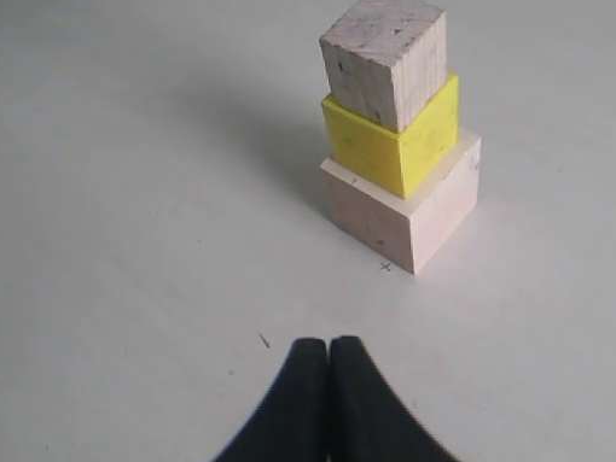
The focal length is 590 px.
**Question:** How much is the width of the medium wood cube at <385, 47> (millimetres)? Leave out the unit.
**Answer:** 69

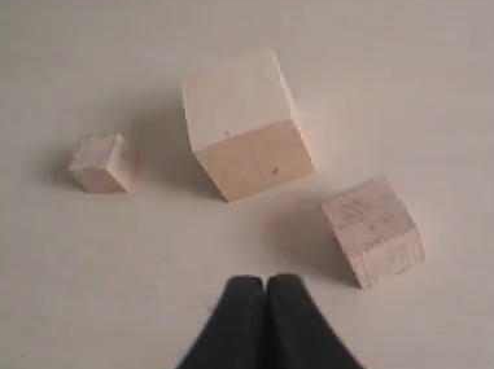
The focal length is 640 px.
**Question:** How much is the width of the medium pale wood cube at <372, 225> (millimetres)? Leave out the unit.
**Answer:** 48

